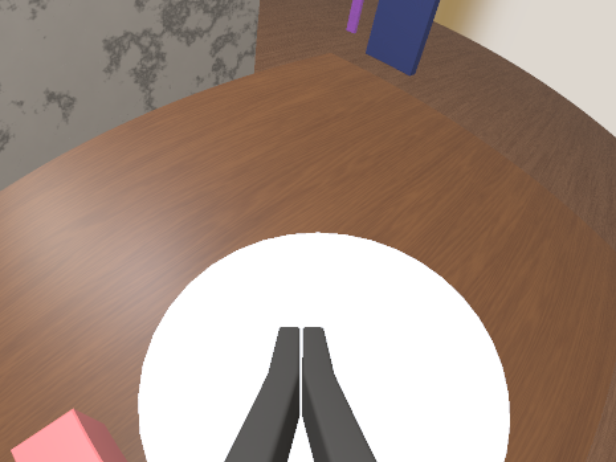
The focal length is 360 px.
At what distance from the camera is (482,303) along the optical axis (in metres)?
0.28

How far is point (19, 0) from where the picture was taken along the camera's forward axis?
0.986 ft

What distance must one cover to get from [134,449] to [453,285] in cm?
27.2

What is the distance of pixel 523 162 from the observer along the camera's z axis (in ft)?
6.33

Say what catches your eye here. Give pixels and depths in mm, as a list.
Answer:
- plate (382, 364): 230 mm

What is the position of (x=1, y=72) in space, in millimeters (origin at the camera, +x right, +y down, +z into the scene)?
(-428, -235, 344)

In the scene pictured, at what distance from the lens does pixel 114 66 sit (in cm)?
49.3

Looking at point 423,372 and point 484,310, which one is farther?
point 484,310

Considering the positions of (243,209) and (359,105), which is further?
(359,105)

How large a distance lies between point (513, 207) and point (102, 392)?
43.6 centimetres

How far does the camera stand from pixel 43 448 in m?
0.12

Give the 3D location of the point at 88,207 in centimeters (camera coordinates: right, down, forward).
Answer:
(-20.0, -2.5, 28.5)

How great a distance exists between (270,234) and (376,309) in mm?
104

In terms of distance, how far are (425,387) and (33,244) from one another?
0.34 metres

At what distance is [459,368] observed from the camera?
0.749 feet

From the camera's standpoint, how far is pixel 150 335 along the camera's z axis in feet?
0.73

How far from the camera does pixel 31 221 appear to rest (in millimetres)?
265
